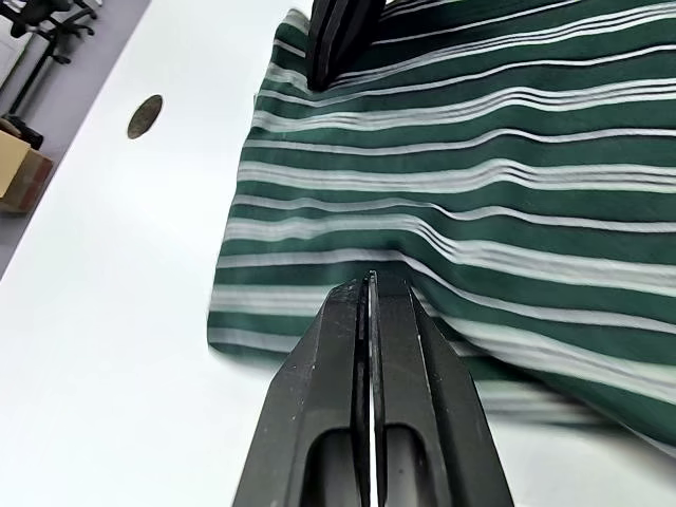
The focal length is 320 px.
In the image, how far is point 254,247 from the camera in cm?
18.1

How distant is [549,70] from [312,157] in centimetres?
12.2

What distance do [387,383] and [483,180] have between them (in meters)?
0.114

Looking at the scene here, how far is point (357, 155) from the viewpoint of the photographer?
17.3 centimetres

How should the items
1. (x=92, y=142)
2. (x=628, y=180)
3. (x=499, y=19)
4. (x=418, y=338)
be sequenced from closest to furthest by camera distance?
(x=418, y=338) < (x=628, y=180) < (x=499, y=19) < (x=92, y=142)

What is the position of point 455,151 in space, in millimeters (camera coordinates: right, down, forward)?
(51, -57, 151)

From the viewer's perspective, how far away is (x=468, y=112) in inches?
6.11

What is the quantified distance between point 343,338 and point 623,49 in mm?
174

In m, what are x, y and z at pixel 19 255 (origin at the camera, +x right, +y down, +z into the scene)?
(-0.343, -0.019, 0.330)

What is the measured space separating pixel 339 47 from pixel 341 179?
0.277 ft

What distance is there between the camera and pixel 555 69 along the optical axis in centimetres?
14.4

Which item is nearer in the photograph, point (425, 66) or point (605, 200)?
point (605, 200)

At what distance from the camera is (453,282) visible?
0.416 ft

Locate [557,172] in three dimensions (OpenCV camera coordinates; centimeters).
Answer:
(8.3, -4.0, 12.8)

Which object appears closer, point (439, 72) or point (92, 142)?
point (439, 72)

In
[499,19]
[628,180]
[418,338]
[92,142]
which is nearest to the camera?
[418,338]

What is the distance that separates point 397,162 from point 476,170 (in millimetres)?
40

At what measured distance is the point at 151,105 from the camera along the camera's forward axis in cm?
32.5

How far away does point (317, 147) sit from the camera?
186 millimetres

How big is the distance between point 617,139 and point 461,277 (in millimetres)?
81

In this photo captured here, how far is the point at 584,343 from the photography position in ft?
0.354

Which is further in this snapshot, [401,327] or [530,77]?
[530,77]

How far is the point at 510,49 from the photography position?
156mm
